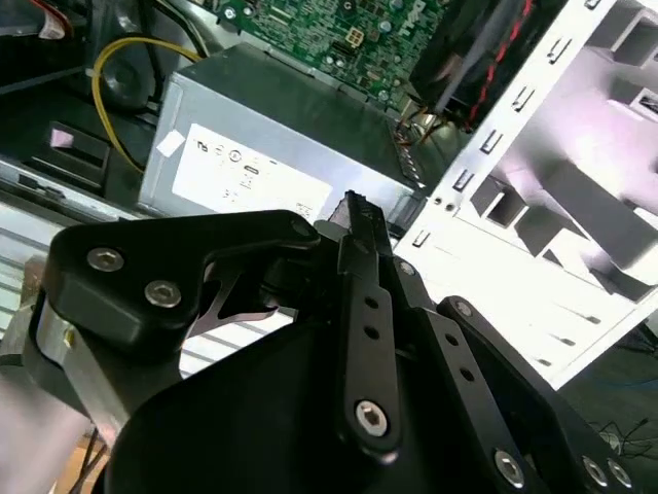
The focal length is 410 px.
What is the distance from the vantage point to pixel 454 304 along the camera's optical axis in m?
0.12

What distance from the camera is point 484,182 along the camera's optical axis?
0.36 m

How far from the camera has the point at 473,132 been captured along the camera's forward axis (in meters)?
0.20

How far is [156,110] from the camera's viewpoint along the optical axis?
0.35 metres

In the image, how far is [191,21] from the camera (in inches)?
12.33

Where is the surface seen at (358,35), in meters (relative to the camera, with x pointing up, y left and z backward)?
(0.154, -0.023, -0.300)

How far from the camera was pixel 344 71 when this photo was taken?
1.052 ft

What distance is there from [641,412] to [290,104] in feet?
7.39

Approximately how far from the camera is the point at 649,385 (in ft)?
5.55

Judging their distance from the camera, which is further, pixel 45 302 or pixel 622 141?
pixel 622 141

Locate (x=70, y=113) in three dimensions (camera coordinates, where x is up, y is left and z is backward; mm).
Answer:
(99, 196, -307)

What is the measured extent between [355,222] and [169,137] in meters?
0.12

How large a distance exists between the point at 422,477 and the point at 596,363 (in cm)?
194.4

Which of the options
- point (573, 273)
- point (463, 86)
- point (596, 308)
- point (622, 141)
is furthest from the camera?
point (596, 308)

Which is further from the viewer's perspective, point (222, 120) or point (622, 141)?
point (622, 141)

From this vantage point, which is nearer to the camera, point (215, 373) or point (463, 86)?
point (215, 373)

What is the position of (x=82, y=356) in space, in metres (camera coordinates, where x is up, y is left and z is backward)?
(-0.021, 0.045, -0.073)

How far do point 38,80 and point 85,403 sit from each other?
295 millimetres

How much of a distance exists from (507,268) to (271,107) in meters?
0.32

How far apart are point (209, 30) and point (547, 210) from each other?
33.4cm

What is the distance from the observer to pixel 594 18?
6.28 inches

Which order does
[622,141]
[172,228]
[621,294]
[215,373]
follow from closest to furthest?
[215,373] < [172,228] < [622,141] < [621,294]

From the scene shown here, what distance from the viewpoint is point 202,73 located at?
20.9cm
